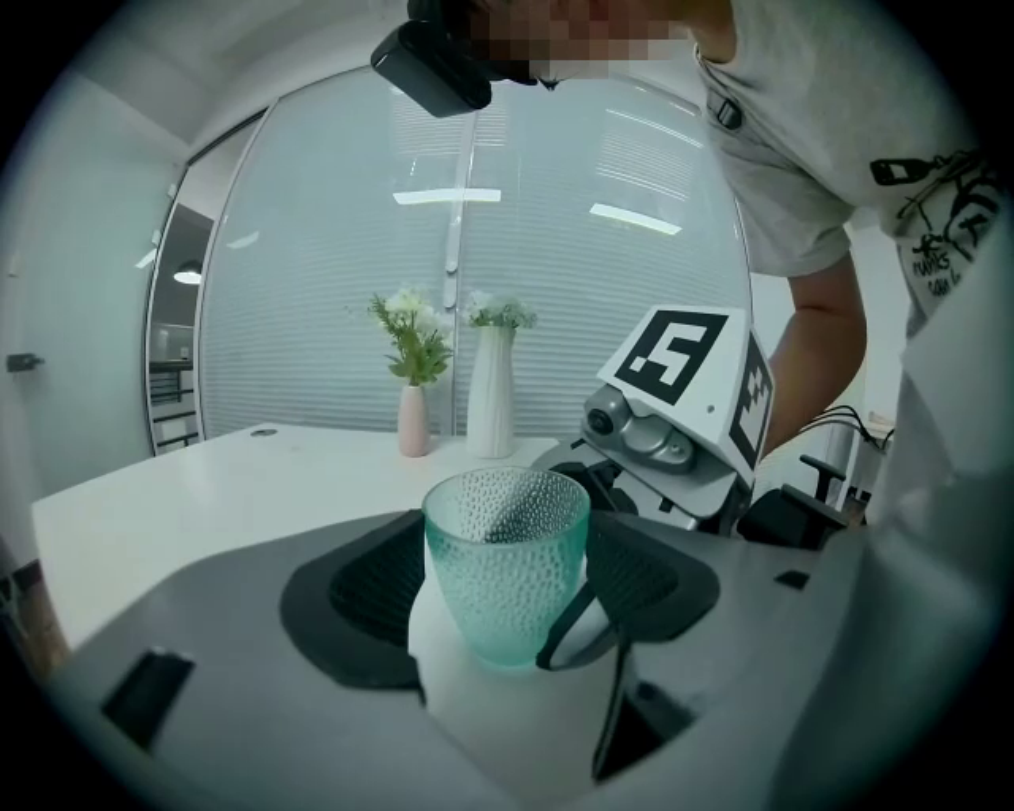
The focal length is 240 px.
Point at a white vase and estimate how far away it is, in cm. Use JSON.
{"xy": [491, 395], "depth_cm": 42.0}
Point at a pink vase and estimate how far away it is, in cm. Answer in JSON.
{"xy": [414, 423], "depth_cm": 40.6}
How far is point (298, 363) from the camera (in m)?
0.578
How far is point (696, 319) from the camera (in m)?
0.110
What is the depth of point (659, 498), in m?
0.105
